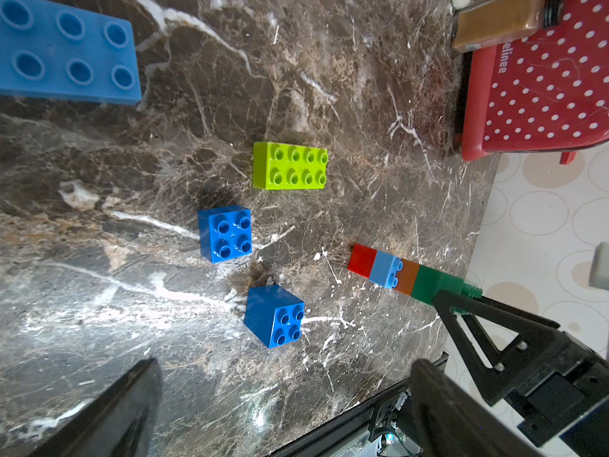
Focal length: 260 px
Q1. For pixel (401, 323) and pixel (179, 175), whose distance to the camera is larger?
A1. Pixel (401, 323).

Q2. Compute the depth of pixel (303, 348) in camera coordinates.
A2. 28.9 centimeters.

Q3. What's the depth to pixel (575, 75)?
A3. 35.1 centimeters.

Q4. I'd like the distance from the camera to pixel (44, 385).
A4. 13.0 centimeters.

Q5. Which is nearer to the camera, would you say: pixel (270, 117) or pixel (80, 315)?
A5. Pixel (80, 315).

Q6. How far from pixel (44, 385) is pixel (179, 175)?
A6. 13.5 centimeters.

